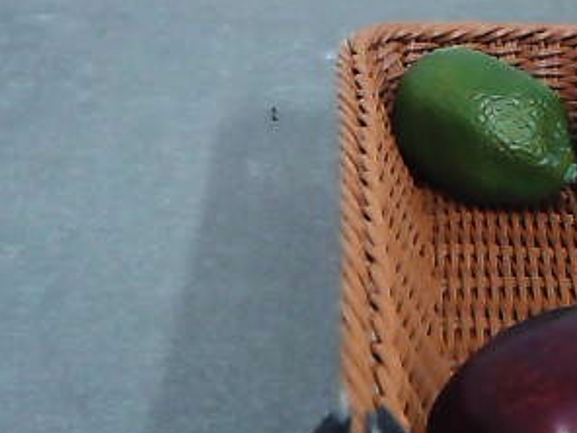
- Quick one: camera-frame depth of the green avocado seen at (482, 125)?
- roughly 34.0 centimetres
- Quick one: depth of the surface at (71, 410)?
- roughly 29.2 centimetres
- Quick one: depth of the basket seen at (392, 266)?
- roughly 25.2 centimetres
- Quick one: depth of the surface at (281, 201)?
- roughly 39.8 centimetres
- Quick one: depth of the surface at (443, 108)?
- roughly 34.9 centimetres
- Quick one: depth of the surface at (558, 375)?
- roughly 19.7 centimetres
